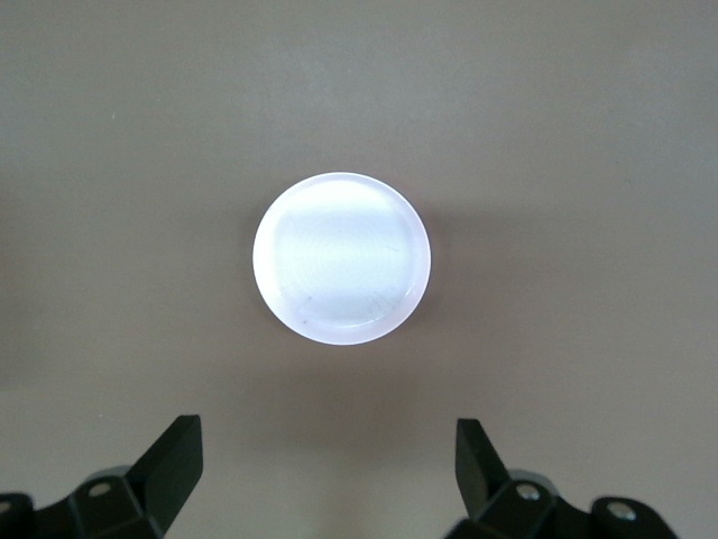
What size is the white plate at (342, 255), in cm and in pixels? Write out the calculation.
True size ≈ 18.4 cm
Edges: (254, 258), (430, 258)
Apparent size = 430 - 254 = 176 px
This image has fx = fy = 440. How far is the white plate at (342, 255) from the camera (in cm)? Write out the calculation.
Depth = focal length · true size / apparent size = 440 · 18.4 / 176 = 46.0 cm
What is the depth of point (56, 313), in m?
0.487
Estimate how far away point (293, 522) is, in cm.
55.8
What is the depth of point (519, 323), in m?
0.486
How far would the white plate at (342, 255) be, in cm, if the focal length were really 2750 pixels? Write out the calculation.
Depth = focal length · true size / apparent size = 2750 · 18.4 / 176 = 287.5 cm
